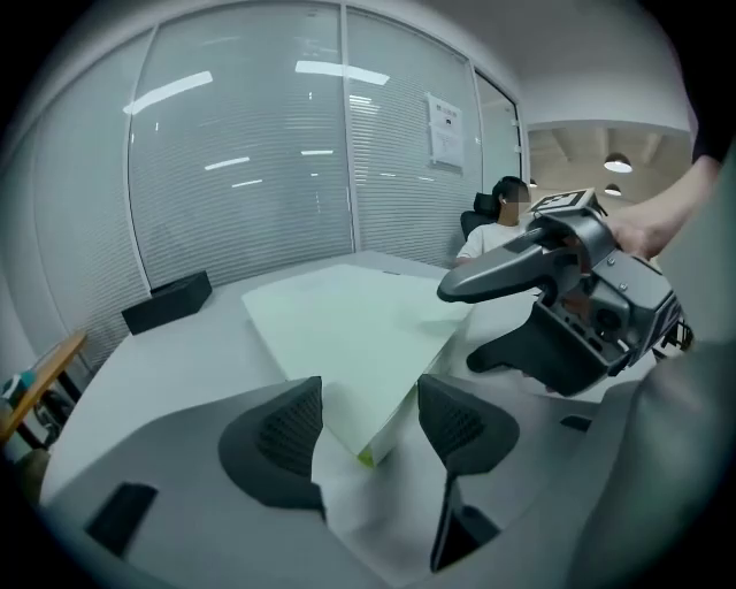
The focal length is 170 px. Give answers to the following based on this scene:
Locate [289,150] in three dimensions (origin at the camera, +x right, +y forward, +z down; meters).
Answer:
(-0.329, 0.561, -0.601)

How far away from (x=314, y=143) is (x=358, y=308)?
2.706 feet

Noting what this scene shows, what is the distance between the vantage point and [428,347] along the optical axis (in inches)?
4.45

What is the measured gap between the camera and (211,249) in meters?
0.561

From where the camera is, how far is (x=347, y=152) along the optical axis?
655 mm

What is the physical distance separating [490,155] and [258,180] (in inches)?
65.07

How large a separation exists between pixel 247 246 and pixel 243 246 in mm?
20

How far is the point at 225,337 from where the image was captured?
243mm

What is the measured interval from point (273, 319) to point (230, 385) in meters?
0.110

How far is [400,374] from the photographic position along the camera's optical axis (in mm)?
101

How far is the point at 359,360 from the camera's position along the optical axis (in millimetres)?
110

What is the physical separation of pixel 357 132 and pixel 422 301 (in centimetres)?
90.3

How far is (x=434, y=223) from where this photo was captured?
1005 mm

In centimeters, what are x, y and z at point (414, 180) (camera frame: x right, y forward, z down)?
(25.2, 84.2, -63.4)

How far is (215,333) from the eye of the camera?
0.839 feet

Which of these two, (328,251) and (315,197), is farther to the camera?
(328,251)

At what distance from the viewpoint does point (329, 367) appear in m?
0.107

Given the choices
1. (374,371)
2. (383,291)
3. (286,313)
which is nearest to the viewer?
(374,371)

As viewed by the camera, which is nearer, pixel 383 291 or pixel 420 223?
pixel 383 291

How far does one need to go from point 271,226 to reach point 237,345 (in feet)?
1.971

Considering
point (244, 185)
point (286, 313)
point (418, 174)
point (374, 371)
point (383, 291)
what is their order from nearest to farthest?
point (374, 371) → point (286, 313) → point (383, 291) → point (244, 185) → point (418, 174)

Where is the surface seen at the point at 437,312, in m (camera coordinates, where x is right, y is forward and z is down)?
(0.058, 0.139, 0.015)

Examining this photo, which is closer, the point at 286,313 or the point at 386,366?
the point at 386,366
